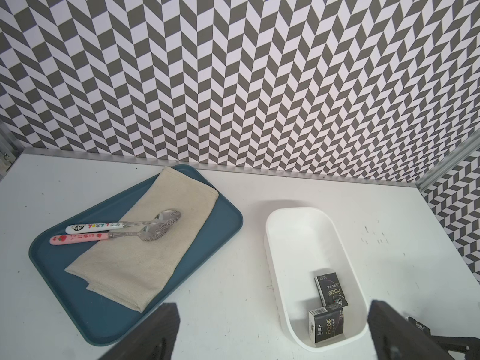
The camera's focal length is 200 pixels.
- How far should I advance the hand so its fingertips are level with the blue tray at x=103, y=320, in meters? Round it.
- 0.13 m
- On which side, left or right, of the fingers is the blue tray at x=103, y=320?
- left
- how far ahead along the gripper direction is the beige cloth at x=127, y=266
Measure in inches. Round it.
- 8 in
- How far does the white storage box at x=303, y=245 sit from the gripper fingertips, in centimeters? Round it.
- 41 cm
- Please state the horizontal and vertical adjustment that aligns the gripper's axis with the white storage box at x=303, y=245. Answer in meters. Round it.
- right: 0.11 m, down: 0.24 m
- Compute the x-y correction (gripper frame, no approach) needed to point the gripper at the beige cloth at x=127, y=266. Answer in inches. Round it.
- left: 9 in, down: 8 in
